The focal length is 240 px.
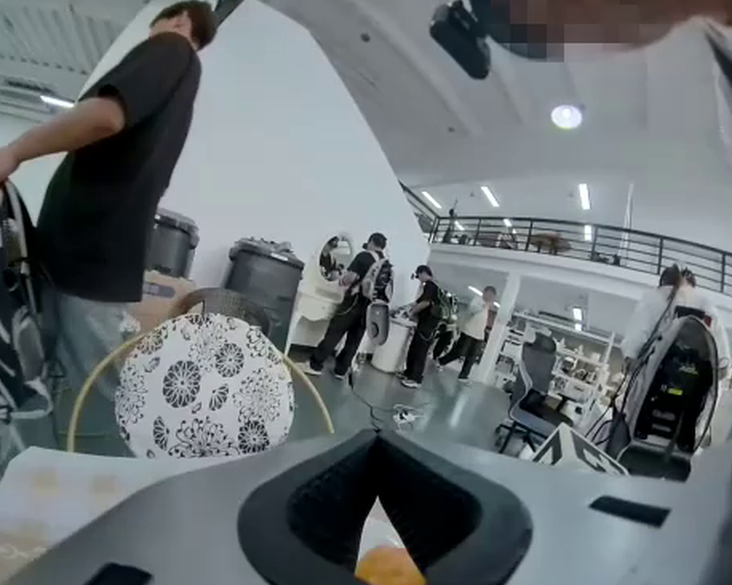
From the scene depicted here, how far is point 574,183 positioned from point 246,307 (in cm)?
763.7

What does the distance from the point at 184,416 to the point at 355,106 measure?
3414mm

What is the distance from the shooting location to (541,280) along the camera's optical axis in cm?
426.8

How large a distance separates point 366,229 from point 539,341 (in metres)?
2.380

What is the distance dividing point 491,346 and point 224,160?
5.105 metres

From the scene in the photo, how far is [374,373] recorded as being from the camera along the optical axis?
3032mm

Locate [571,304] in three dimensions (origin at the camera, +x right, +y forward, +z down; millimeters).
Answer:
(5302, 5108, 208)

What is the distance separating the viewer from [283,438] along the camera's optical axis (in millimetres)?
526

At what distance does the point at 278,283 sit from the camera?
1743mm

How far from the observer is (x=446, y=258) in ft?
19.251

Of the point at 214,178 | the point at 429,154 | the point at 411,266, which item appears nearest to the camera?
the point at 214,178

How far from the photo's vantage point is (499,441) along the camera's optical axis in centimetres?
192.7

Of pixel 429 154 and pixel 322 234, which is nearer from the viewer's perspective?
pixel 322 234

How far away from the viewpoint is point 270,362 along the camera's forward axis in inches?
21.95

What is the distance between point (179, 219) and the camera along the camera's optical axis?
1290 millimetres

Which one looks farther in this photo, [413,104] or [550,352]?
[413,104]

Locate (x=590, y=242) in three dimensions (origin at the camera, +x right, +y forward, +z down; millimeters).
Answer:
(4774, 4022, -1186)

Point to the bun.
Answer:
(390,576)
